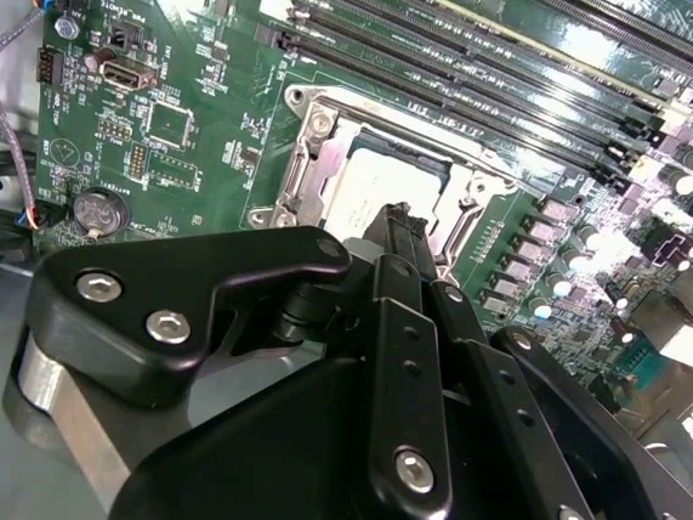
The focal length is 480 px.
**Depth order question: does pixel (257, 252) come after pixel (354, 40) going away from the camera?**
No.

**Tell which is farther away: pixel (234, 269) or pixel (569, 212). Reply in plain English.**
I'd go with pixel (569, 212).

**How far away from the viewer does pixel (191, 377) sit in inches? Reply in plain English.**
Close to 2.8 inches.

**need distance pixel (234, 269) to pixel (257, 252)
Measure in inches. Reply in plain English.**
About 0.4 inches apart.

